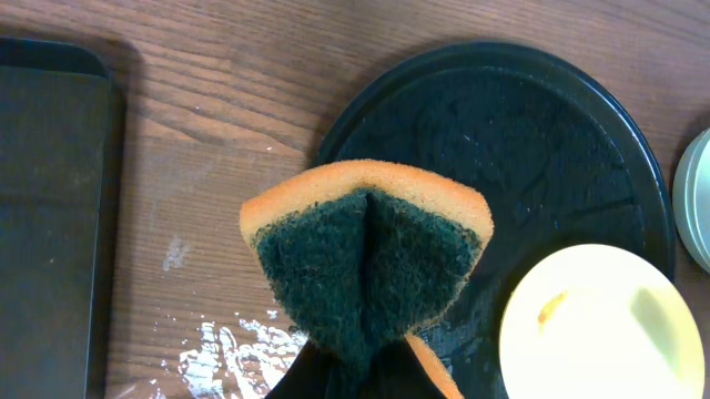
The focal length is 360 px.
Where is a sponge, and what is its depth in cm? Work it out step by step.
Location: (368, 232)
Opposite edges: (314, 168), (436, 318)
Apparent size = √((436 − 314)² + (318 − 168)²) = 193 px
Actual size ≈ 3.8 cm
Depth = focal length × actual size ÷ apparent size = 360 × 3.8 ÷ 193 = 7.1 cm
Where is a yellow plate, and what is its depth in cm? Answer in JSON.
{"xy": [600, 337], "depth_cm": 33.2}
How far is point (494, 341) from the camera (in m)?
0.319
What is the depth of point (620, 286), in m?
0.333
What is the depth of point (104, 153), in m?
0.261
